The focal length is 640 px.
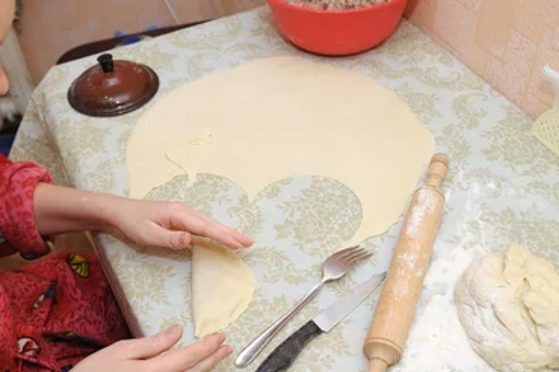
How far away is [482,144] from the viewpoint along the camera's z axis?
94 centimetres

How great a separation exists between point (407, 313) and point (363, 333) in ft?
0.18

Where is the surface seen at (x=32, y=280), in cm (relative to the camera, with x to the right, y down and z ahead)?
(-39, 15, 99)

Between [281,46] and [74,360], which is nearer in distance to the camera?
[74,360]

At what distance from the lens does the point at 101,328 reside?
99 centimetres

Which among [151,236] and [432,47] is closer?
[151,236]

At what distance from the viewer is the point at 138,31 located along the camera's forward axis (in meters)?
2.30

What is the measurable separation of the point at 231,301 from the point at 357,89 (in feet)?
1.53

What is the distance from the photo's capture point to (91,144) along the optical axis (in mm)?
979

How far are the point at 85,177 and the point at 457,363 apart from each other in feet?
1.89

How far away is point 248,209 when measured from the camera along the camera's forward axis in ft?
2.82

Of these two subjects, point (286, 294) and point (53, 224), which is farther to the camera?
point (53, 224)

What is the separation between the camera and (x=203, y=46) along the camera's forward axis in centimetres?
117

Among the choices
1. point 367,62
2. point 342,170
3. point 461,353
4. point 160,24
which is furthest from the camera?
point 160,24

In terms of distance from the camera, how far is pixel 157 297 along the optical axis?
760 millimetres

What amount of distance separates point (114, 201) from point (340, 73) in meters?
0.46

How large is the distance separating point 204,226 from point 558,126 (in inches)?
20.7

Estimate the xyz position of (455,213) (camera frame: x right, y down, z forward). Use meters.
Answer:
(0.23, 0.04, 0.84)

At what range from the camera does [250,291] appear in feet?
2.46

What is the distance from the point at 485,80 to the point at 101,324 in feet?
2.41

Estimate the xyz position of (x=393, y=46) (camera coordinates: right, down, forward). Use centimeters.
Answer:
(20, -25, 114)

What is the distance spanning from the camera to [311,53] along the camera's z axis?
1.14 meters

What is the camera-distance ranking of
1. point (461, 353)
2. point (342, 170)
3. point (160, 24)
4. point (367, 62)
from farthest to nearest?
point (160, 24) → point (367, 62) → point (342, 170) → point (461, 353)
